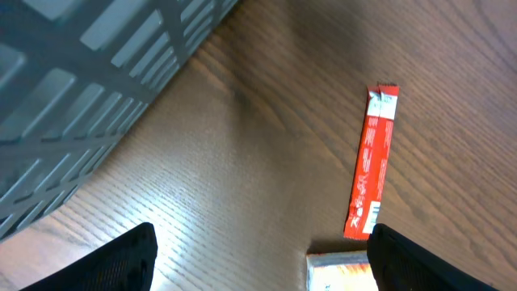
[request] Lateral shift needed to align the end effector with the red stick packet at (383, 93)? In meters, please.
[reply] 0.124 m right
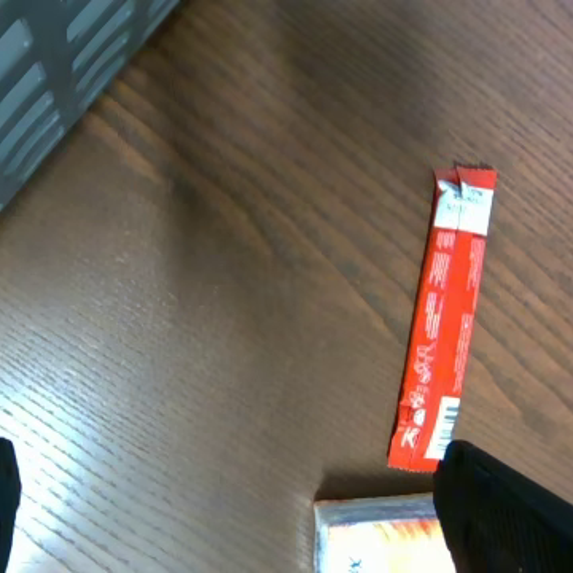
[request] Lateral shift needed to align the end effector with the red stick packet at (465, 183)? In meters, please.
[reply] 0.124 m right
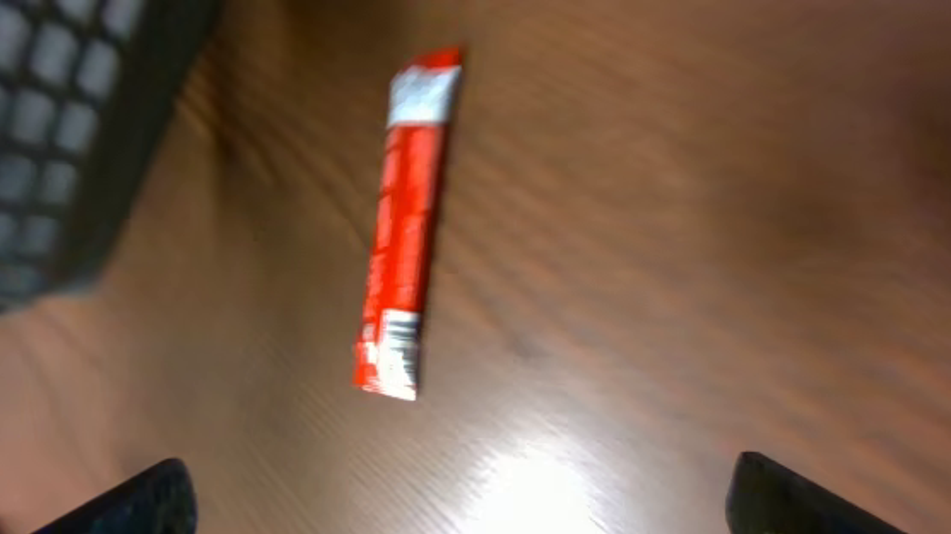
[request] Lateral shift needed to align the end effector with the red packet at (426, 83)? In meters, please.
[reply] 0.013 m left
